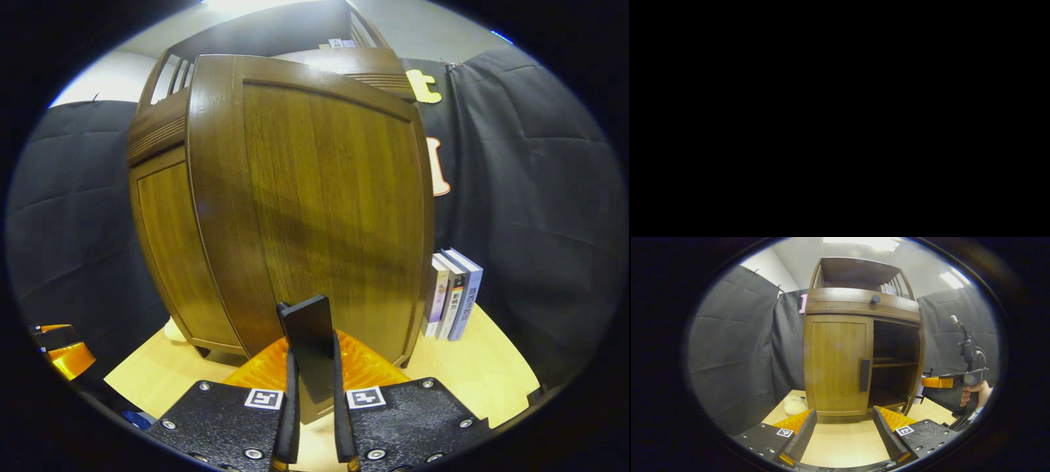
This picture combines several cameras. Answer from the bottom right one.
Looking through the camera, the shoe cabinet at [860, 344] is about 41.9 centimetres away.
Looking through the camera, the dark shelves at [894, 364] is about 46.3 centimetres away.
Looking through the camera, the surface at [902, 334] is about 62.5 centimetres away.
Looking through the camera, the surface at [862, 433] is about 40.1 centimetres away.
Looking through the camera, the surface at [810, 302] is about 38.2 centimetres away.
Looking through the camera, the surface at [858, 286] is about 71.3 centimetres away.
